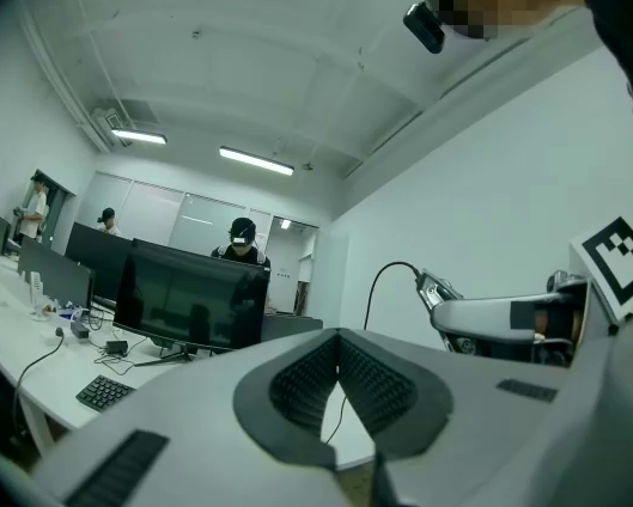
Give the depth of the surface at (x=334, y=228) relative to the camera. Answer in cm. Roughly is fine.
~322 cm
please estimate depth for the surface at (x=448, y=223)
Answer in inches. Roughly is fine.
~46 in
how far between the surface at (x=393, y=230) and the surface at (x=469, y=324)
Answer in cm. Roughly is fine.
~183 cm
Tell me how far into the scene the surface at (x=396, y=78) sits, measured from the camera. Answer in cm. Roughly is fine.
~134 cm
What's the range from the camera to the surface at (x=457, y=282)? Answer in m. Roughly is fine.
~1.02 m
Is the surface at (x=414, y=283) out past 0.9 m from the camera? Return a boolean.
True
